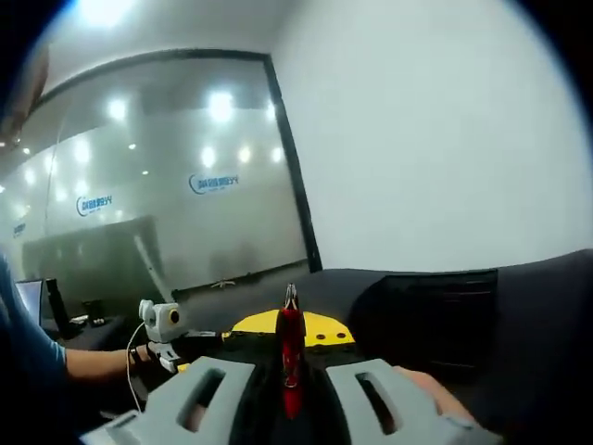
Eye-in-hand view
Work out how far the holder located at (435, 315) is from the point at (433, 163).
440 mm

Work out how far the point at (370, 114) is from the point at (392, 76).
177 mm

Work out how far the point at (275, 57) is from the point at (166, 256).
1435 mm

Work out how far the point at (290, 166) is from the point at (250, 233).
429 mm

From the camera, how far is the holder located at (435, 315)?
205 mm

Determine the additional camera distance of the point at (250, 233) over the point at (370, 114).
324 mm

